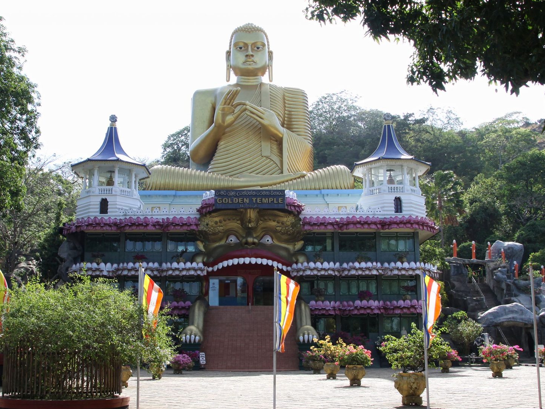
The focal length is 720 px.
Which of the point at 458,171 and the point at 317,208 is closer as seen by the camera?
the point at 317,208

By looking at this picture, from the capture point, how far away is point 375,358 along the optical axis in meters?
32.6

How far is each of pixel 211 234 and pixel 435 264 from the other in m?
15.9

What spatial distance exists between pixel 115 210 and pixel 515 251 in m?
29.8

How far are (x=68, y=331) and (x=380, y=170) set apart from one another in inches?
986

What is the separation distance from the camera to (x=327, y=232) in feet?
115

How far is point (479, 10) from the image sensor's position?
1393 centimetres

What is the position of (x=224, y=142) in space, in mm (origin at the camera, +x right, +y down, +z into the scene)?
(-2624, -3394, 39051)

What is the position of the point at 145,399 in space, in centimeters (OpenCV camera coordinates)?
(-305, 468, 1730)

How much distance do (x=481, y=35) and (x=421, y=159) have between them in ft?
192

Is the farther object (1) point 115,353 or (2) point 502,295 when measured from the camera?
(2) point 502,295

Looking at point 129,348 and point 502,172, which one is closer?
point 129,348

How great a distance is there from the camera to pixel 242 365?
28.8 m

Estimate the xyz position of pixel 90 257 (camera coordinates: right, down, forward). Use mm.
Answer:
(-8792, 2576, 34768)

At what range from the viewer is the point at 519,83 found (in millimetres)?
13857

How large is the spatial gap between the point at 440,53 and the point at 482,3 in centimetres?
170

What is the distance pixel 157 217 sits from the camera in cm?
3444

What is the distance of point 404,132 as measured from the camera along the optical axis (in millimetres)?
77476

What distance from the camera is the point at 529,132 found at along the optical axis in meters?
76.5

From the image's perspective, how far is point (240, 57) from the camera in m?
40.8

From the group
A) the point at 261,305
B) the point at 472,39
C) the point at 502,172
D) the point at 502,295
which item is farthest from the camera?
the point at 502,172

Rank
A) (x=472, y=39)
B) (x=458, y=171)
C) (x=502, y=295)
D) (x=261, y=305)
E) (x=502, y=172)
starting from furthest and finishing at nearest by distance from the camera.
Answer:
(x=458, y=171) → (x=502, y=172) → (x=502, y=295) → (x=261, y=305) → (x=472, y=39)

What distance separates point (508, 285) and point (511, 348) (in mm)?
18890
